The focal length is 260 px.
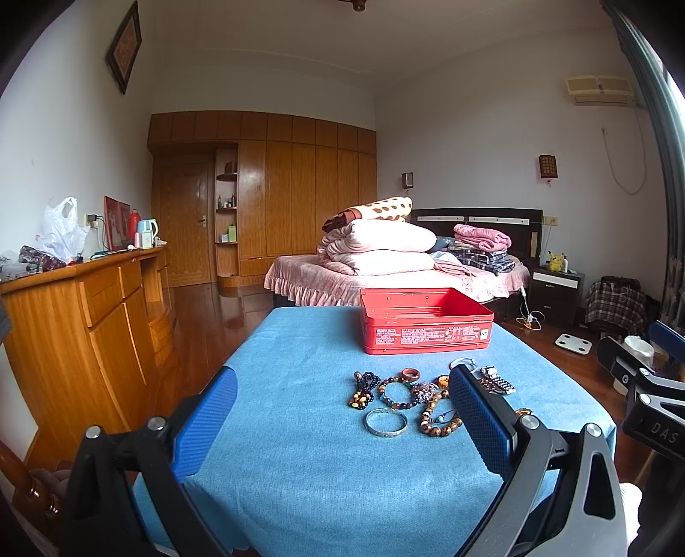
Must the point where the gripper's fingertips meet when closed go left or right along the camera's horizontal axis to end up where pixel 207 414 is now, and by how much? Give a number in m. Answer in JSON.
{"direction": "left", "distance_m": 0.048}

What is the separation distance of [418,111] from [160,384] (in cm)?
435.4

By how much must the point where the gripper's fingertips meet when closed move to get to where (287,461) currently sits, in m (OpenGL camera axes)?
(-0.054, -0.132, -0.087)

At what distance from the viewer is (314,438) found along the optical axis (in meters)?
0.251

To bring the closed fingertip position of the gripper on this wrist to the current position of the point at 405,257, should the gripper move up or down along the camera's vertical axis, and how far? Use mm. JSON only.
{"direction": "up", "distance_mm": 250}

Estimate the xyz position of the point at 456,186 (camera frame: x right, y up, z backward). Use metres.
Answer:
(1.434, 1.330, -2.913)

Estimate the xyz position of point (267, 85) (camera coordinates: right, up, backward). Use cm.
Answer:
(-113.5, 314.4, -296.3)

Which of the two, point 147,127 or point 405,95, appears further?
point 405,95

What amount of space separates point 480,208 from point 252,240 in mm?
2968

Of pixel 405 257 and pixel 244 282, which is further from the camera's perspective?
pixel 244 282

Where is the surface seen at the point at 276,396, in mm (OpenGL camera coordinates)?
(-89, -140, -328)

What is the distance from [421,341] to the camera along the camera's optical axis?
1.456ft

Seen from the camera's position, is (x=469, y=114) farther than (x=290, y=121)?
No

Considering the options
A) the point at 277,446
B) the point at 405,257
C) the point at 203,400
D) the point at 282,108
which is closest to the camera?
the point at 203,400

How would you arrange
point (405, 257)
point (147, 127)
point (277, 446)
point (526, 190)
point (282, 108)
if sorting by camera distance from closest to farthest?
1. point (277, 446)
2. point (405, 257)
3. point (526, 190)
4. point (147, 127)
5. point (282, 108)

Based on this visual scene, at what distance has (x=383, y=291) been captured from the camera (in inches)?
25.79

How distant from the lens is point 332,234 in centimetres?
164.8

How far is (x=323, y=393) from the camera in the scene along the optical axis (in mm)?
339

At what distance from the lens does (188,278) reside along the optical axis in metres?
3.534

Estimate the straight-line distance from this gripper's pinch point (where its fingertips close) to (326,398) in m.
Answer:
0.225

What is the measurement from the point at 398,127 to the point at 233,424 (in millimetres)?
4452

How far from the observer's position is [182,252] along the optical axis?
11.265ft

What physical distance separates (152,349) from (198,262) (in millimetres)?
2731

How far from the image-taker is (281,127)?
3.264 m

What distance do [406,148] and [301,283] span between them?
2962mm

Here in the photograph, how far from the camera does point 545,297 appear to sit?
1.812 metres

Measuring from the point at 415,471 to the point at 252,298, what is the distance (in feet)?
9.901
